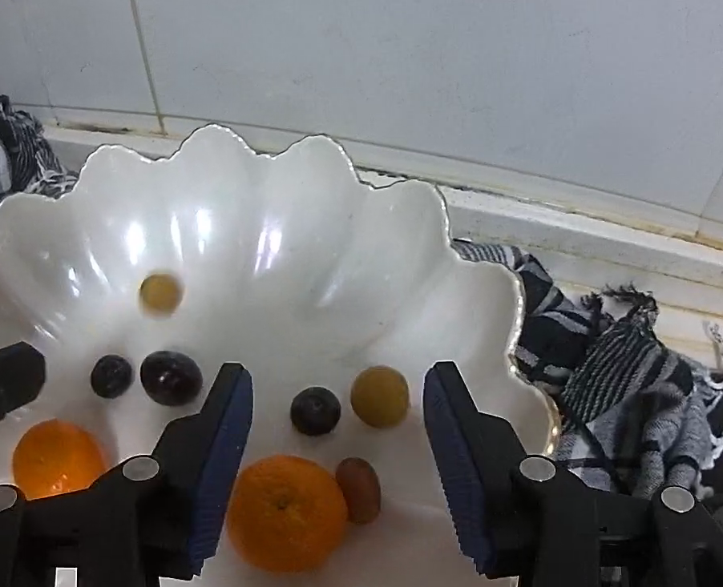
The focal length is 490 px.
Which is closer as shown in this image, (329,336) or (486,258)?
(329,336)

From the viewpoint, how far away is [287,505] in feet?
0.53

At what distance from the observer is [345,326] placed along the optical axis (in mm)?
248

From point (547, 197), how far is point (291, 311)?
0.15m

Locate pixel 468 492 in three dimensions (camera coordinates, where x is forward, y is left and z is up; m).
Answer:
(0.084, -0.020, -0.037)

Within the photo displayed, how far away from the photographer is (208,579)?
0.17m

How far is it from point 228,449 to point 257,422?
12.9cm

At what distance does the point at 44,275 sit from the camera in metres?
0.22

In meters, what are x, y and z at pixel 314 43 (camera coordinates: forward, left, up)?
(0.222, 0.023, 0.123)

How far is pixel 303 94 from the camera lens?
0.25 m

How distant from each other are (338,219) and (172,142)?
131mm

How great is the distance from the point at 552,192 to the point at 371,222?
0.10m

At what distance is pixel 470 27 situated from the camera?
7.74 inches

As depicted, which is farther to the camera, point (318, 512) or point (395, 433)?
point (395, 433)

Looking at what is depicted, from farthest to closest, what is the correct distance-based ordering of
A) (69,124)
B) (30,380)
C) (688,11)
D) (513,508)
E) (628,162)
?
(69,124) > (628,162) > (688,11) > (30,380) > (513,508)

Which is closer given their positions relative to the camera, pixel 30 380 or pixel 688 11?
pixel 30 380

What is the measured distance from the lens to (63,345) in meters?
0.23

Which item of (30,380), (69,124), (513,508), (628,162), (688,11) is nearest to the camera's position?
(513,508)

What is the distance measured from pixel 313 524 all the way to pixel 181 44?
24.8 cm

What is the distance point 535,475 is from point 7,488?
9.2 cm

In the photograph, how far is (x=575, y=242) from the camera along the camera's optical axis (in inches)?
10.26

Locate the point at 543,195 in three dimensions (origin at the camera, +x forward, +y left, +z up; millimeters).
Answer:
(261, -103, 53)

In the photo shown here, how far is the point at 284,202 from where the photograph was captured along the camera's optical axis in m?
0.26
